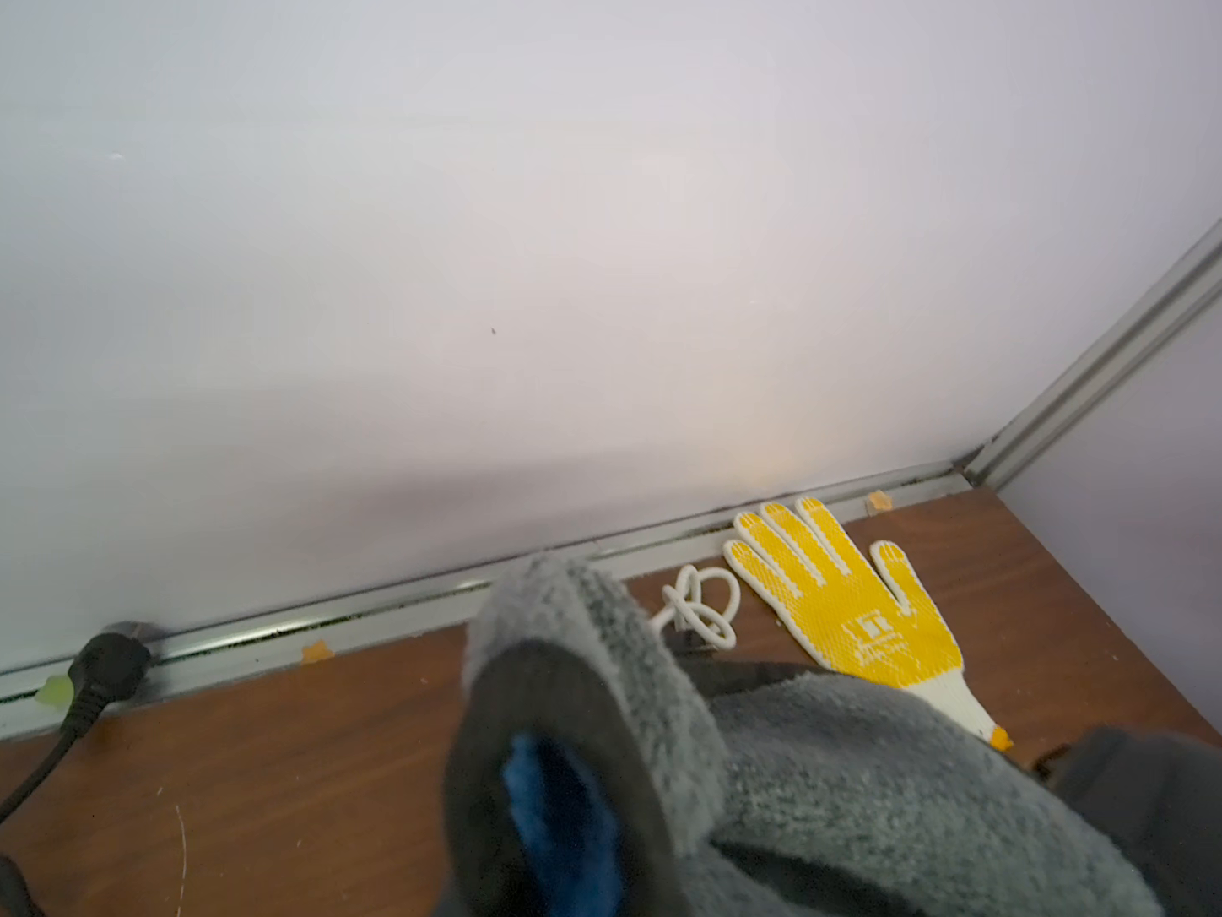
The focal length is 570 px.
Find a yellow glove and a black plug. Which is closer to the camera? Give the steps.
Yellow glove: pixel (863, 622), depth ≈ 42.3 cm
Black plug: pixel (115, 658), depth ≈ 32.6 cm
Comparison: 32.6 < 42.3
Answer: black plug
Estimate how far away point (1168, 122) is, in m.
0.29
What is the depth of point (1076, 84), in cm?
25.4
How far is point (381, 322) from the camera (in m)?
0.24
